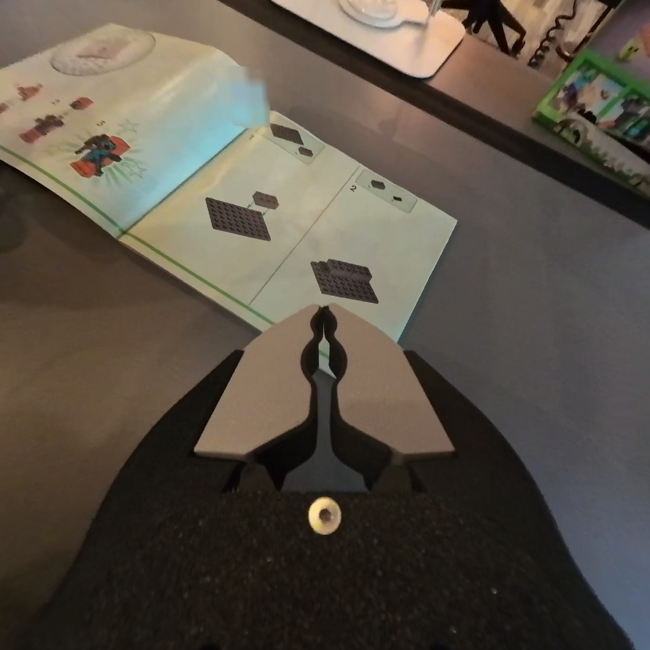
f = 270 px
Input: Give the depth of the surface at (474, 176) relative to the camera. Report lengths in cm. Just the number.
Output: 26.6
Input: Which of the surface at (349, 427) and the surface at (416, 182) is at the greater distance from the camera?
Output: surface at (416, 182)
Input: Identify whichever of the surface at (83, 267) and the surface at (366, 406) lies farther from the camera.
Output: surface at (83, 267)
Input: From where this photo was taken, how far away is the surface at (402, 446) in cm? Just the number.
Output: 6.5
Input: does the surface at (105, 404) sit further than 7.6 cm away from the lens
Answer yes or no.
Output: Yes
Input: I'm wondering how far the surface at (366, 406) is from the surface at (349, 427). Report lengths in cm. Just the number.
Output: 0.9
